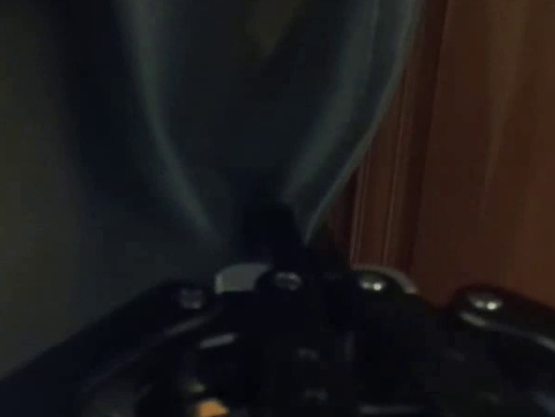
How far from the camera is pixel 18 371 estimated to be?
0.097m

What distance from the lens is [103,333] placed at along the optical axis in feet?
0.355

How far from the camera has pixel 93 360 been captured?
10.1 centimetres

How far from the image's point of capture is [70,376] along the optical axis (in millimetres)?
97

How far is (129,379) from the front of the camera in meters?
0.102

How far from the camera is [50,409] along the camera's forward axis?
90mm
